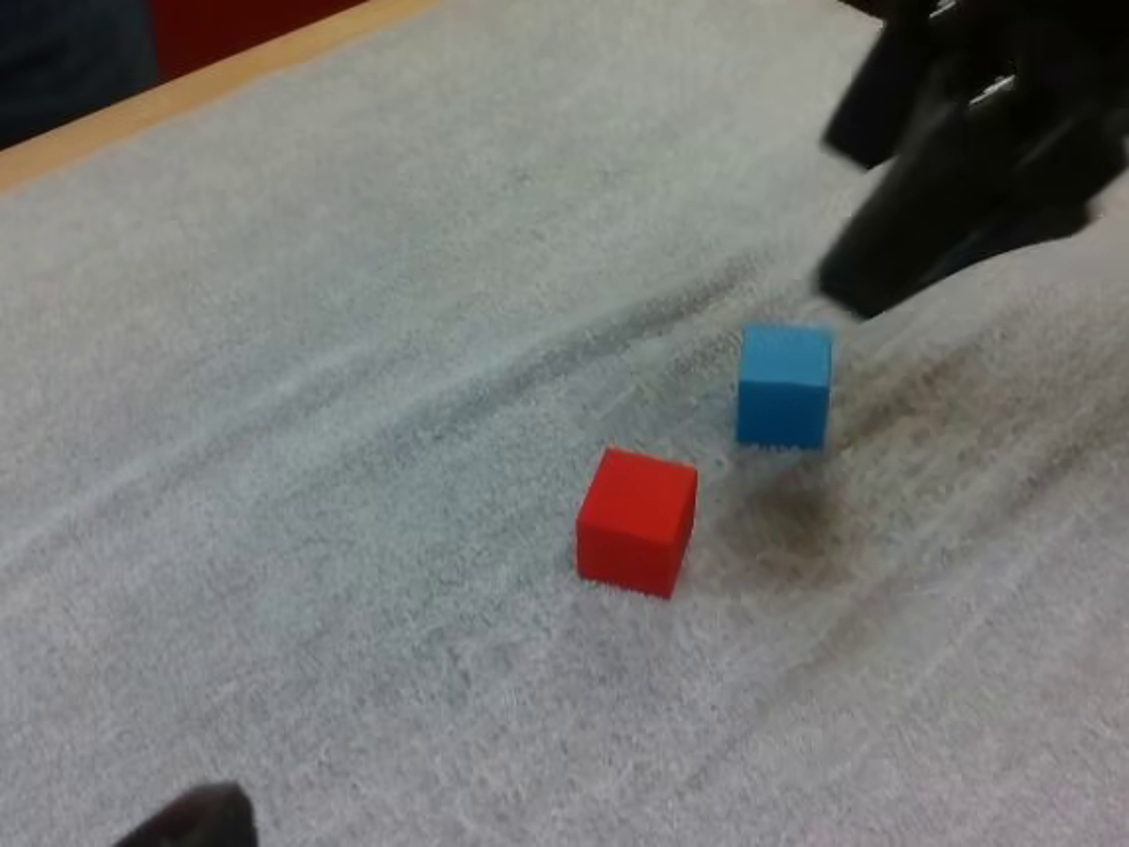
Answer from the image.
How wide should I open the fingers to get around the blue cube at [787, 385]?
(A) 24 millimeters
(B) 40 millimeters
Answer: (B)
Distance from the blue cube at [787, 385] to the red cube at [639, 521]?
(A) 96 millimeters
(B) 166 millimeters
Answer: (A)
